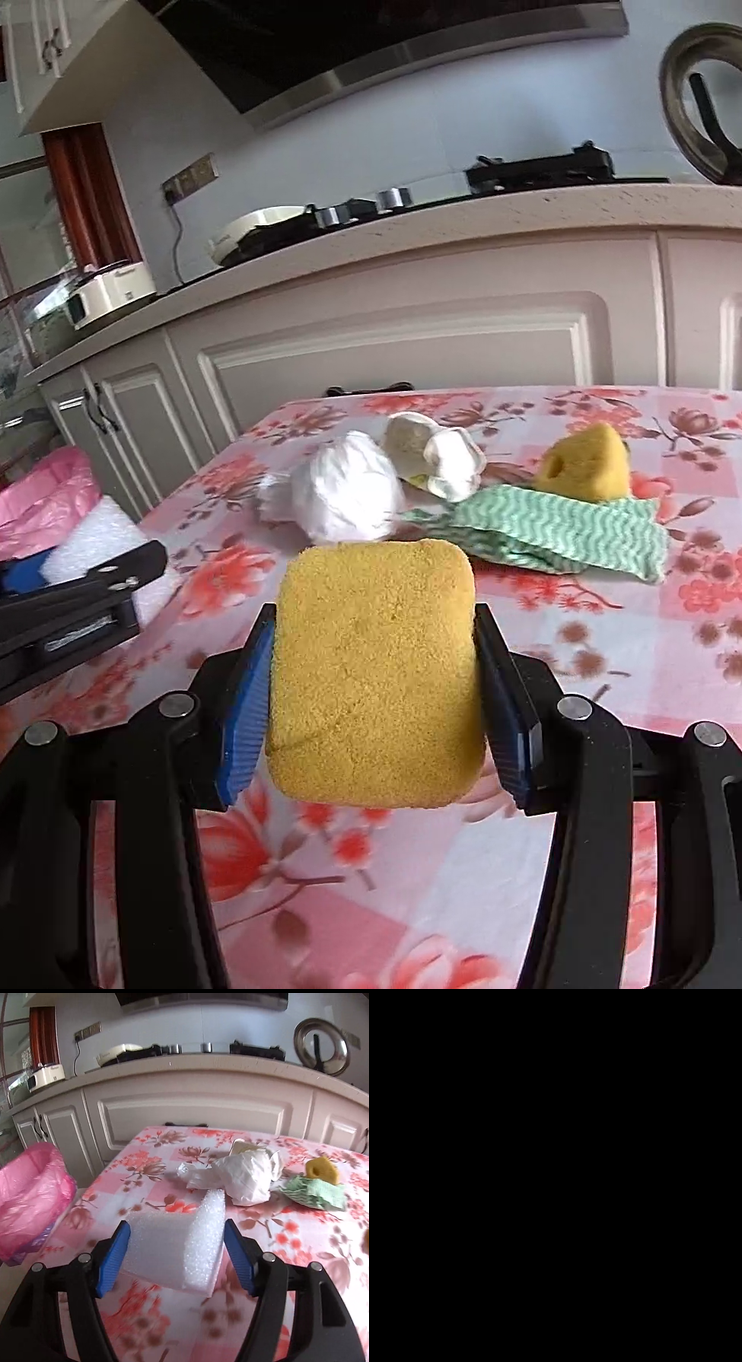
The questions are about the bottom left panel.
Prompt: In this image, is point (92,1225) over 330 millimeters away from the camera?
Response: No.

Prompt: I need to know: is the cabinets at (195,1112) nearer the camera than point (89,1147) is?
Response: Yes.

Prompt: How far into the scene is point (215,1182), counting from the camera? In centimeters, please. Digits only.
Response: 24

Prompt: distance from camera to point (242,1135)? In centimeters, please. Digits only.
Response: 42

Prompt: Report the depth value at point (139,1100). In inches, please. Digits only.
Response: 19

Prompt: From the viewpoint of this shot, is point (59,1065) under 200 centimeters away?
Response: Yes.

